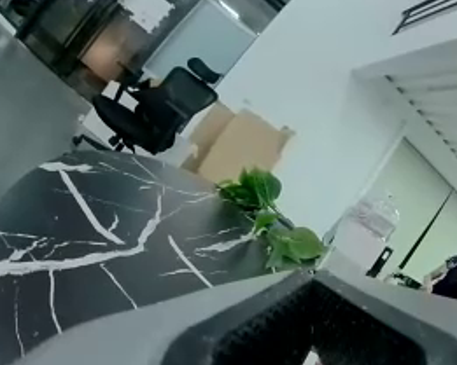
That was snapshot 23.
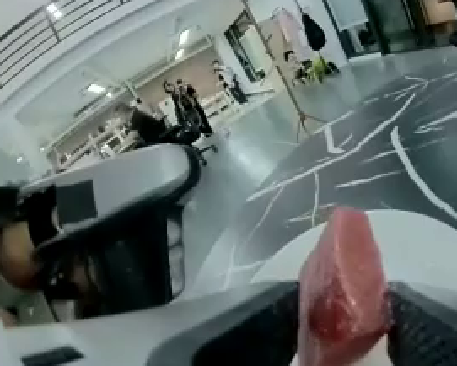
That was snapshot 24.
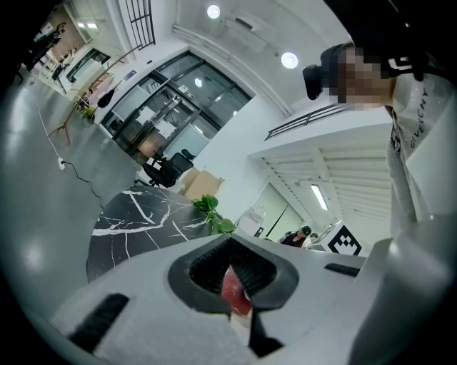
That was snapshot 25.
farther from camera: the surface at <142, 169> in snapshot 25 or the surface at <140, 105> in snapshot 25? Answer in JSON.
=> {"answer": "surface at <140, 105> in snapshot 25"}
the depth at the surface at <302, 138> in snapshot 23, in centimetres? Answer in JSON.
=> {"answer_cm": 312.5}
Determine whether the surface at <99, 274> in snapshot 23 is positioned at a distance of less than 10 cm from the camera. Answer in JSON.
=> {"answer": false}
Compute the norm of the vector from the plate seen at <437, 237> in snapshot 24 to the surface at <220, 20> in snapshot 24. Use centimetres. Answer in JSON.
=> {"answer_cm": 607.9}
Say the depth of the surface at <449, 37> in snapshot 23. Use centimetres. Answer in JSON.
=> {"answer_cm": 136.8}
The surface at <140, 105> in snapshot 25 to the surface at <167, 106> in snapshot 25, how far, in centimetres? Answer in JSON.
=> {"answer_cm": 92.8}
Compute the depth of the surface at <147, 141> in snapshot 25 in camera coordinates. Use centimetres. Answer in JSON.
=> {"answer_cm": 275.4}
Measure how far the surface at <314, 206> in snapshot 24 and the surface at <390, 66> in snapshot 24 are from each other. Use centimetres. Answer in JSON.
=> {"answer_cm": 356.1}
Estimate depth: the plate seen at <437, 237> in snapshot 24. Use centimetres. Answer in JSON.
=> {"answer_cm": 10.6}
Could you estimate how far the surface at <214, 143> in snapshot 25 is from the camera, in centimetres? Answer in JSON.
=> {"answer_cm": 308.9}
